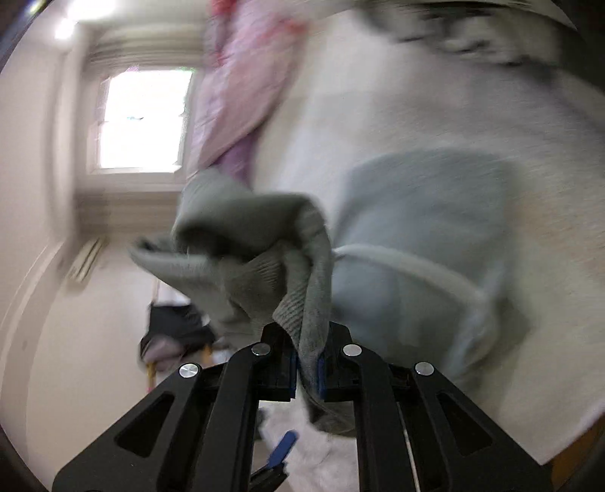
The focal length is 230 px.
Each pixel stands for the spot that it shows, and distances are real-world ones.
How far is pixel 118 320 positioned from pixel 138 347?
434mm

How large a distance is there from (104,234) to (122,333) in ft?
5.930

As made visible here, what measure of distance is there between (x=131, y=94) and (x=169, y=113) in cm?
69.5

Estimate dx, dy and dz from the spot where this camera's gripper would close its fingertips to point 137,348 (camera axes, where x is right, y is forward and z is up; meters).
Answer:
(-1.459, 1.373, -0.854)

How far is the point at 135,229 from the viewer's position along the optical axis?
8.828ft

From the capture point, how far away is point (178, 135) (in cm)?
254.6

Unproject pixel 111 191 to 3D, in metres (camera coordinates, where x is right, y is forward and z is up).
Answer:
(-2.607, 2.276, 0.744)

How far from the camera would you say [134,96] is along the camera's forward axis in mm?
1958

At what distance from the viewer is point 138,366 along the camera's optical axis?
53.42 inches

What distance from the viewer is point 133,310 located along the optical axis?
6.075ft

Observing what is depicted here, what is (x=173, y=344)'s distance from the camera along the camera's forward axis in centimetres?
135.5

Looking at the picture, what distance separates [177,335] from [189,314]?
286 mm

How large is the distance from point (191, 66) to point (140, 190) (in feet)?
5.678

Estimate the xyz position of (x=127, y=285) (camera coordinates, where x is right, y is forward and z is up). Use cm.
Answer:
(-205.6, 210.7, -44.8)

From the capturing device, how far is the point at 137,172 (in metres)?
2.419

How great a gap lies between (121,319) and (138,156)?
2.141 m

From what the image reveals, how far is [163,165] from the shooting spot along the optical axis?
2.615 m

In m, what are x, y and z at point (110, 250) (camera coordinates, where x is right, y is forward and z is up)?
(-2.749, 2.451, -0.060)

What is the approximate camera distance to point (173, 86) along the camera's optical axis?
83.71 inches
